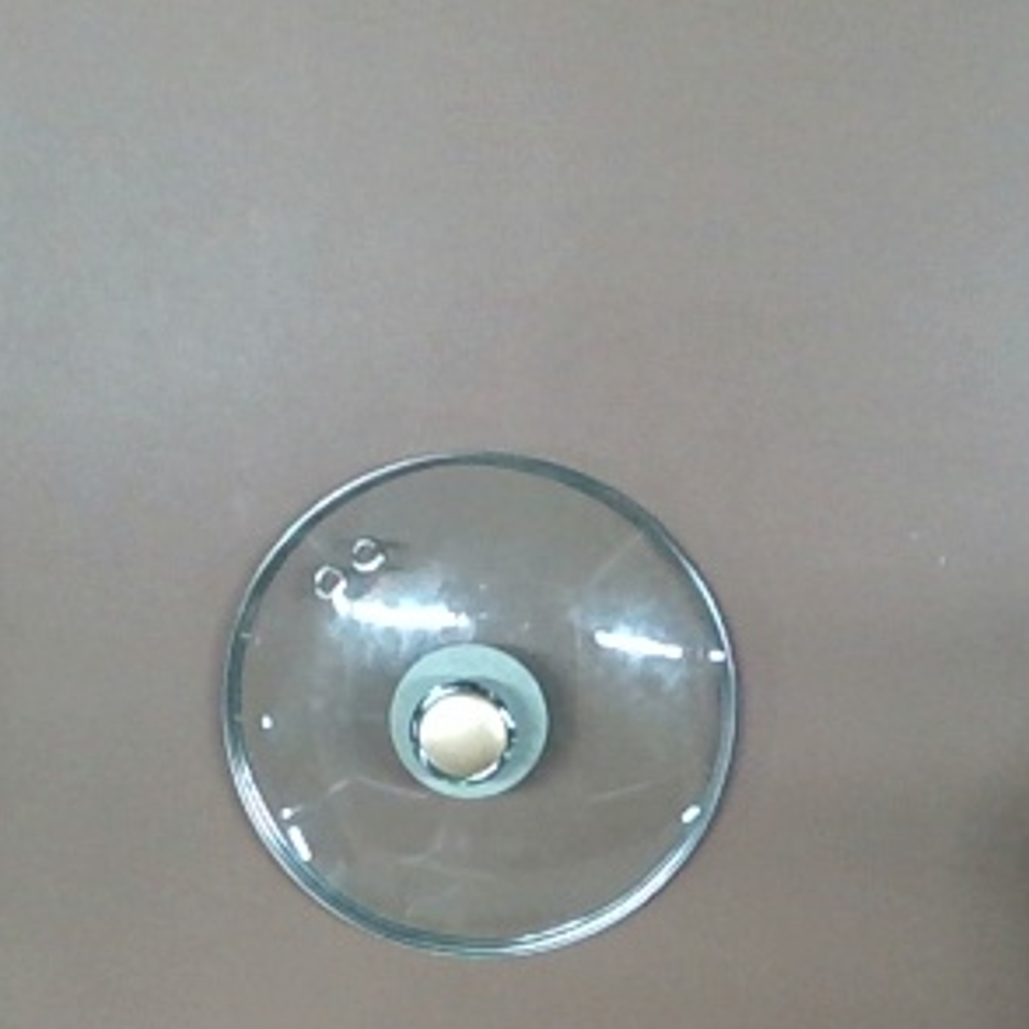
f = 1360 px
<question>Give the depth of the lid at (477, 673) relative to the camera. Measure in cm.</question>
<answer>59.5 cm</answer>
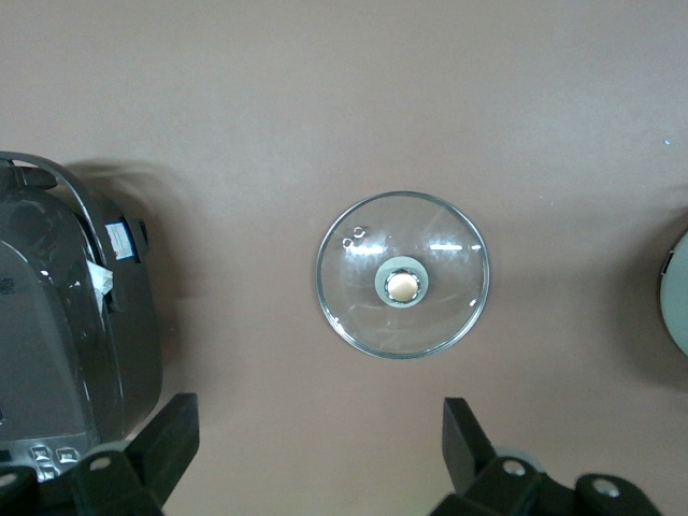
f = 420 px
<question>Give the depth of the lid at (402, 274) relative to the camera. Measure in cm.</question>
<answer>52.9 cm</answer>
